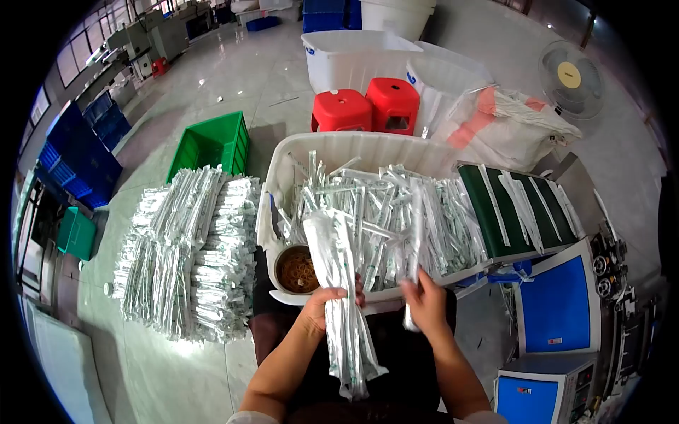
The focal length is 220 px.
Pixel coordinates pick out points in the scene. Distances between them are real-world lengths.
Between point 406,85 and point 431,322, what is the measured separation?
3.917ft

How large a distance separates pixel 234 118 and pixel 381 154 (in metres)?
0.854

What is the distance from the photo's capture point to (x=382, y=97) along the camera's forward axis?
38.73 inches

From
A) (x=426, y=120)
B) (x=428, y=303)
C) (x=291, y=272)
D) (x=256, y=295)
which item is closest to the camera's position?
(x=428, y=303)

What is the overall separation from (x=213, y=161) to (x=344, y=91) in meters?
0.872

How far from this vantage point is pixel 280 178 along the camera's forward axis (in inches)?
25.56

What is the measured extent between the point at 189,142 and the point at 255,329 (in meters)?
1.202

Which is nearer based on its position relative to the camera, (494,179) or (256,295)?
(256,295)

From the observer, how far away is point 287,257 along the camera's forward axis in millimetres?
580

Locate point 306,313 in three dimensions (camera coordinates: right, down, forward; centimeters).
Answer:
(-6.5, 15.1, 35.0)

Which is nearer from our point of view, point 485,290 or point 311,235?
point 311,235

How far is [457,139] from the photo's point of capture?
83.3 cm

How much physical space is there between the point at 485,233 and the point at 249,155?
1213 mm

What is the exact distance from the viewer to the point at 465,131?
77.7 centimetres

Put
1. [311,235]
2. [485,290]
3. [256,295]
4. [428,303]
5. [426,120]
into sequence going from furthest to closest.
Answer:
1. [426,120]
2. [485,290]
3. [256,295]
4. [311,235]
5. [428,303]

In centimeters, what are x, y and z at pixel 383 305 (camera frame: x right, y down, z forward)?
(16.9, 34.1, 88.0)

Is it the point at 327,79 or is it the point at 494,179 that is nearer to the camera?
the point at 494,179

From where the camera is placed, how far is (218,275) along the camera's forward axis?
0.506 meters

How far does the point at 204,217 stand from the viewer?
560mm

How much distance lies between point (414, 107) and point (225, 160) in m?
1.113

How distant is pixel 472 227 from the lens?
2.118 feet

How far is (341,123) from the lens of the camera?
0.923 m

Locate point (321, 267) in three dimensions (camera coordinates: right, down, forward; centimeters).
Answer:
(-3.8, 6.8, 35.3)
